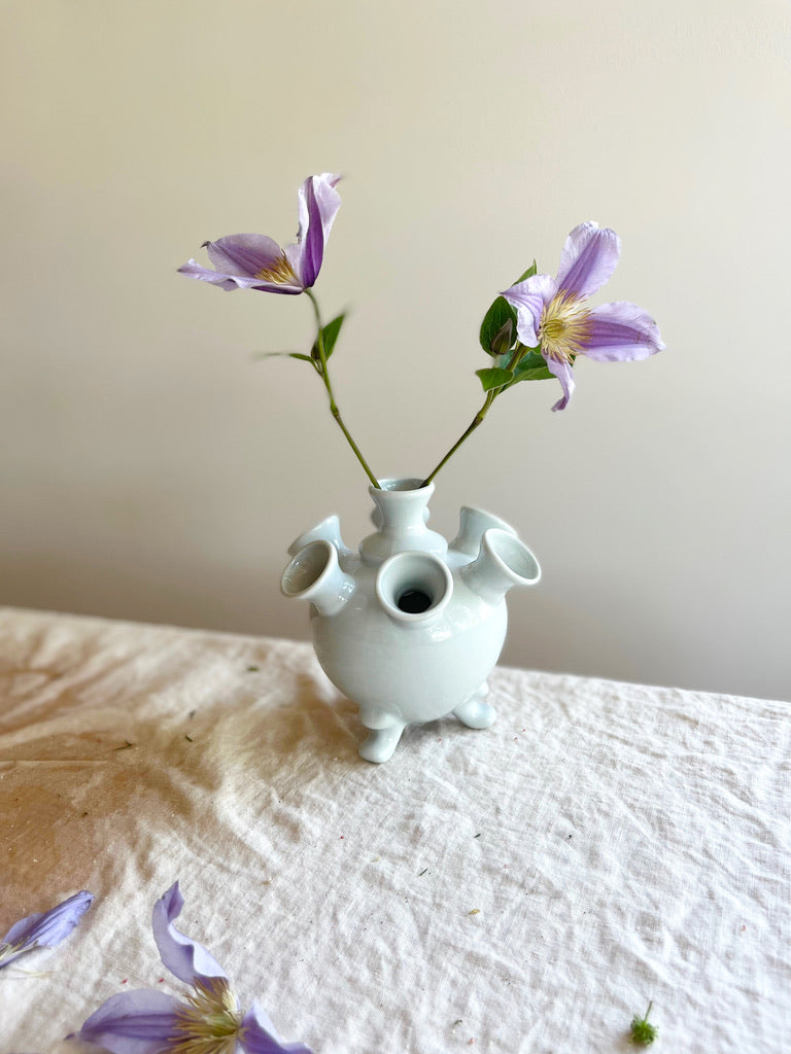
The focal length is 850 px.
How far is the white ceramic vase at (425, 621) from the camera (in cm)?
72.8
